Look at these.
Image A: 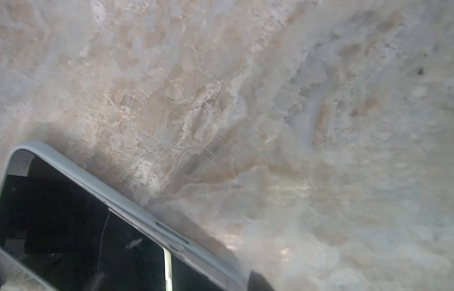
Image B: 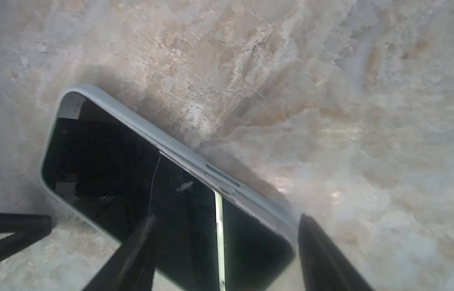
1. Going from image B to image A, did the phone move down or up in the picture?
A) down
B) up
A
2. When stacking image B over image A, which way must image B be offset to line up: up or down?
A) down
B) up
A
